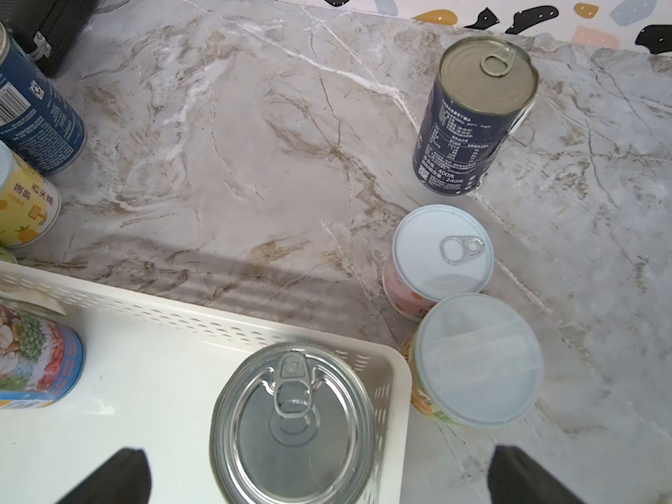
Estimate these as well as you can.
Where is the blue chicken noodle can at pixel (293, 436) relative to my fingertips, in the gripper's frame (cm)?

1.6cm left, 7.2cm down, 6.7cm forward

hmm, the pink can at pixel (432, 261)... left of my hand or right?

right

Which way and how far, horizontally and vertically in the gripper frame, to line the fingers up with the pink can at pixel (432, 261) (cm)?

8.1cm right, 3.5cm down

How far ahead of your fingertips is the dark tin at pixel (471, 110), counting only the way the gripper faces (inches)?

8.7in

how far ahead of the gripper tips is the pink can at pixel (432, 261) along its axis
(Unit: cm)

18.0cm

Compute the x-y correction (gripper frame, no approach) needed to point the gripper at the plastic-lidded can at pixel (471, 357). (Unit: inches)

3.5in right, 2.4in down

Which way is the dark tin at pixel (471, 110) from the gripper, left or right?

right

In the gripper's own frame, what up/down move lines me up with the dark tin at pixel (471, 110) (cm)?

6.0cm up

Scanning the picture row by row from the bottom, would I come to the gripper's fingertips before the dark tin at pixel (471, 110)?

yes

